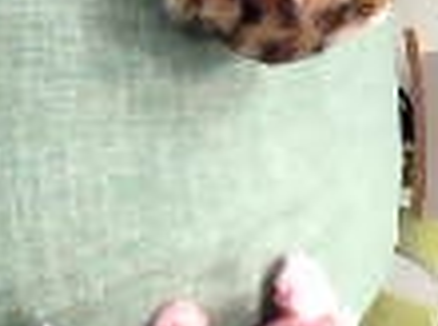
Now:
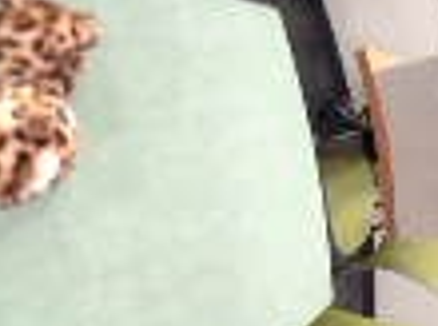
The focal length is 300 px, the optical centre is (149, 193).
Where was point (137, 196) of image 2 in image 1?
[342, 104]
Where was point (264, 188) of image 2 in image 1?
[389, 133]
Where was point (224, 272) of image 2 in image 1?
[369, 212]
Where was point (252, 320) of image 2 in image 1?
[370, 270]
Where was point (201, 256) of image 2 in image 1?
[363, 189]
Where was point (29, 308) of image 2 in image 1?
[263, 231]
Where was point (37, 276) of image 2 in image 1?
[277, 182]
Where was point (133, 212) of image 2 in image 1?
[339, 121]
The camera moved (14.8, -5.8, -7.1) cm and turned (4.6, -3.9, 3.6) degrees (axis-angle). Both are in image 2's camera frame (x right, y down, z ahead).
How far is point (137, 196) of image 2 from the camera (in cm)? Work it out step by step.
In image 1: (342, 104)
Lens distortion: too large to triangulate
Estimated depth ≈ 24.2 cm
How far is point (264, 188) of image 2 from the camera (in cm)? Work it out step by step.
In image 1: (389, 133)
Lens distortion: too large to triangulate
Estimated depth ≈ 32.9 cm
